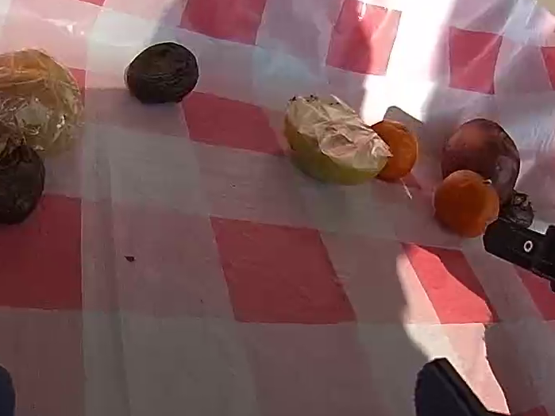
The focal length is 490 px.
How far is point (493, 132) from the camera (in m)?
0.31
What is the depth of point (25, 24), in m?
0.26
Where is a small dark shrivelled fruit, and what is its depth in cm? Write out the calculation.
Pixel: (163, 71)
Endpoints: (125, 72), (198, 72)
Apparent size = 198 − 125 = 73 px
True size ≈ 4.0 cm
Depth = focal length × true size / apparent size = 490 × 4.0 / 73 = 26.8 cm
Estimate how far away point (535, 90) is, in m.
0.35
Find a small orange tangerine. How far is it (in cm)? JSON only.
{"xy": [467, 204], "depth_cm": 27.5}
